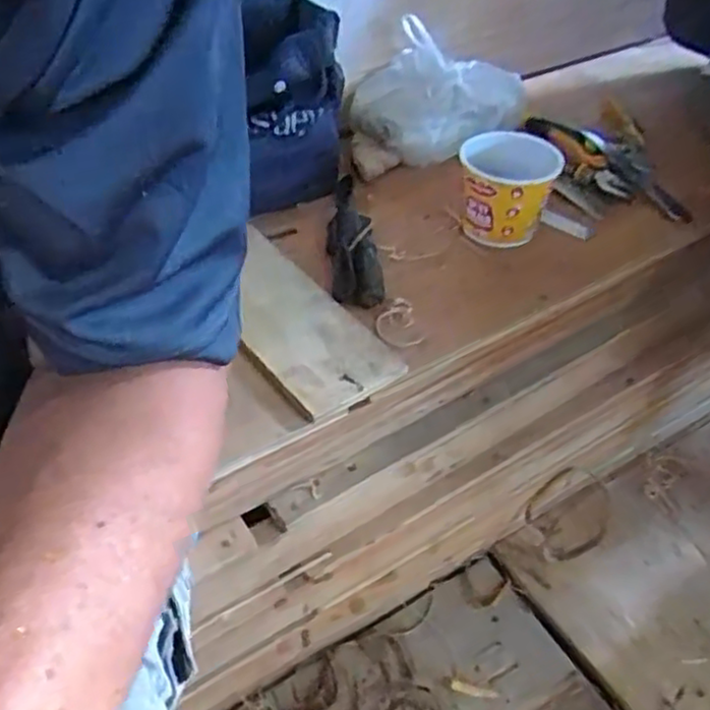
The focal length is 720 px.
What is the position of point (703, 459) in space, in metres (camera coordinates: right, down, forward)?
(0.440, 0.132, 0.910)

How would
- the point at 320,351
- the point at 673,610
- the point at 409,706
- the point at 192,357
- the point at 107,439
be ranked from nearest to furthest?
the point at 107,439, the point at 192,357, the point at 320,351, the point at 409,706, the point at 673,610

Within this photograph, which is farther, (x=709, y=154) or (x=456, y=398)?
(x=709, y=154)

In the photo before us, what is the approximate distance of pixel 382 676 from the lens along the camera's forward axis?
68.6 cm

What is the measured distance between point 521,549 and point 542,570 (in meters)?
0.030

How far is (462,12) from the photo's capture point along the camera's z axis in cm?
89.5

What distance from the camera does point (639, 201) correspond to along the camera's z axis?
729mm

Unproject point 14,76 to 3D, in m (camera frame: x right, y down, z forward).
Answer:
(-0.094, -0.077, 0.199)

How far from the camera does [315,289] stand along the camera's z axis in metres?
0.633

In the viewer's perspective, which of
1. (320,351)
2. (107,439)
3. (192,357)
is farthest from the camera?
(320,351)

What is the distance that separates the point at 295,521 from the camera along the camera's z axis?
567 mm

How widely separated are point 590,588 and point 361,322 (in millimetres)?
398

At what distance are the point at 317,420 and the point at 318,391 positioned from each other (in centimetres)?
2.4

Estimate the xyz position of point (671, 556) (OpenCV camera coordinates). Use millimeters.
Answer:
(348, 222, 793)

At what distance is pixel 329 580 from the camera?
0.624 m

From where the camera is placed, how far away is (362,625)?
28.19 inches

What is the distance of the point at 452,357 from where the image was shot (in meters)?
0.614

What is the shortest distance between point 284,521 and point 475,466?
20.1cm

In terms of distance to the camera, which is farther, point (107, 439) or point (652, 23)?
point (652, 23)

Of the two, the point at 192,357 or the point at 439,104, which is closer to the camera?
the point at 192,357

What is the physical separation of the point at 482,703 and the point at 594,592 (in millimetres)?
177

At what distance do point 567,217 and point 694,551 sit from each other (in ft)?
1.322

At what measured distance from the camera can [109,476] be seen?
23.5 centimetres
